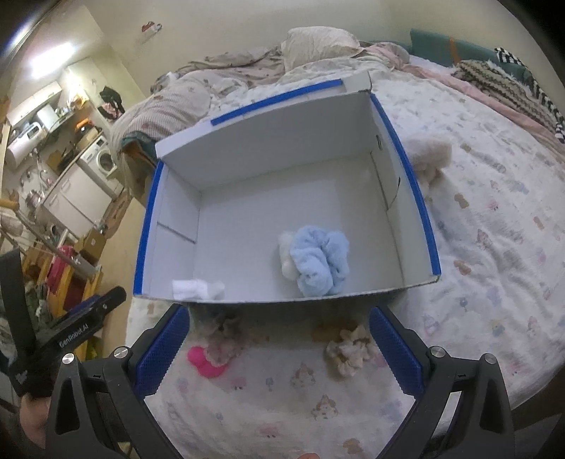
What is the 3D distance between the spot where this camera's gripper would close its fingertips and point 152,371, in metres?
0.084

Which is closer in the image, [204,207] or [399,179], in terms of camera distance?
[399,179]

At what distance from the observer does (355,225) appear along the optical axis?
0.285 metres

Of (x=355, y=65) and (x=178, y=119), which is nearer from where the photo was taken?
(x=178, y=119)

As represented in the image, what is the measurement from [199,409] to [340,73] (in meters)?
1.133

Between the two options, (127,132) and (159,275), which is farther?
(127,132)

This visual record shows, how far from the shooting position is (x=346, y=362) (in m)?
0.194

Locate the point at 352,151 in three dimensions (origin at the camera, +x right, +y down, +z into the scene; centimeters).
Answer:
(11.2, -14.7, 30.7)

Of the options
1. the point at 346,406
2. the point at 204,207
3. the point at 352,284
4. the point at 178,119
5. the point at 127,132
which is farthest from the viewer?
the point at 178,119

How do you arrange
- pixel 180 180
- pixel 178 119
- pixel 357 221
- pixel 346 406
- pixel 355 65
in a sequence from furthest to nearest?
pixel 355 65
pixel 178 119
pixel 180 180
pixel 357 221
pixel 346 406

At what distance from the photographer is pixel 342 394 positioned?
0.628ft

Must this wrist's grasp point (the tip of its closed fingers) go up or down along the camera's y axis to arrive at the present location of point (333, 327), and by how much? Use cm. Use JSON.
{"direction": "down", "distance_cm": 6.2}

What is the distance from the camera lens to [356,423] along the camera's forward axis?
0.543 ft

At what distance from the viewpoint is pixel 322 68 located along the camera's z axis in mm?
727

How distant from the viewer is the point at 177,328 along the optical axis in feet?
0.302

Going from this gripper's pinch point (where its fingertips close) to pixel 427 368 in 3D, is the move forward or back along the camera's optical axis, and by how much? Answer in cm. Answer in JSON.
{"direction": "back", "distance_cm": 7.5}

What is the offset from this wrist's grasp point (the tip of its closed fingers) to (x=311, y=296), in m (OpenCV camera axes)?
(0.035, 0.023, 0.118)

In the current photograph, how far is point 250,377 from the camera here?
23.4 cm

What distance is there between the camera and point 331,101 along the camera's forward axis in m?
0.223

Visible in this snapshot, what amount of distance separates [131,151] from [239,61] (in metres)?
1.127

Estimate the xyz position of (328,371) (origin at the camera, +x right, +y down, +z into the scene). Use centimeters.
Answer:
(5.4, 14.4, 21.3)

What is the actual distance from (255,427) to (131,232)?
6.126 feet

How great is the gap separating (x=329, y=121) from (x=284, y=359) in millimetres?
312

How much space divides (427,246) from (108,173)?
125.9cm

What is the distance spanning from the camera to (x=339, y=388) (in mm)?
197

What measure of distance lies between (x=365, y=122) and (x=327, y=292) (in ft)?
0.764

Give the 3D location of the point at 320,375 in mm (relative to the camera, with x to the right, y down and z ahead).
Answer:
(45, 149, 214)
